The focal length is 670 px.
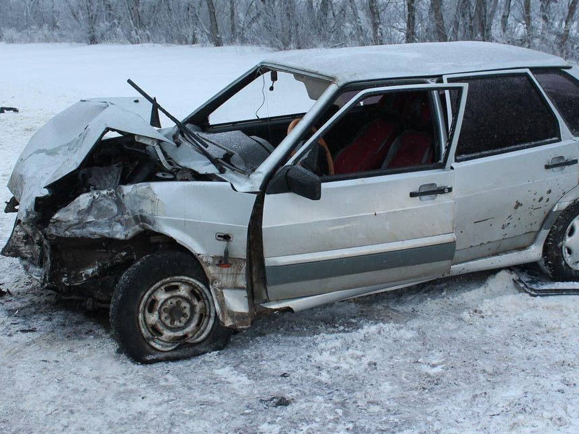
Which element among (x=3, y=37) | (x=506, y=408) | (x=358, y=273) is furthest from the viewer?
(x=3, y=37)

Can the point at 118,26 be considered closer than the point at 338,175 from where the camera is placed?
No

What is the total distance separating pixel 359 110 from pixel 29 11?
40.3 m

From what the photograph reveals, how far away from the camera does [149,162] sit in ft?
13.3

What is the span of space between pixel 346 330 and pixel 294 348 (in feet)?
1.17

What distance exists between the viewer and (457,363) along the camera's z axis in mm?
3598

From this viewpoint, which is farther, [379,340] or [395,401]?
[379,340]

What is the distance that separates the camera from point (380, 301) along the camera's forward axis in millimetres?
4378

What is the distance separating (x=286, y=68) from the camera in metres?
4.41

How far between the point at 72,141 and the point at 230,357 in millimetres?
1661

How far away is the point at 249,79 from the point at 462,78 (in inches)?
61.3

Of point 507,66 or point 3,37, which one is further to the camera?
point 3,37

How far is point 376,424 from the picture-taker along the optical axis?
10.2ft

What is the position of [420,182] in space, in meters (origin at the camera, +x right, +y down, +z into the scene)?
(0.75, -0.20, 3.77)

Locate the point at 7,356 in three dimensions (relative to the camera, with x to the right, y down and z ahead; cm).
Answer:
(-155, 76, 380)

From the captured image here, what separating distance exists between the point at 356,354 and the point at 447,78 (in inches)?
68.5

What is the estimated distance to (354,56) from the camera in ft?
14.1

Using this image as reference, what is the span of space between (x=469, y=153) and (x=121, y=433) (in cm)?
245

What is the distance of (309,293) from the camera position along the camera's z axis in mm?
3747

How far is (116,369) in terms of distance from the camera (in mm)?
3634

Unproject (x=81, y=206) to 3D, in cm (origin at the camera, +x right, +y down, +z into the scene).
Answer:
(-110, -6, 359)

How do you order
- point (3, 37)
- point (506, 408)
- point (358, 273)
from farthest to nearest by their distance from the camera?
point (3, 37) → point (358, 273) → point (506, 408)

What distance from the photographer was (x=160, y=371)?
362 centimetres
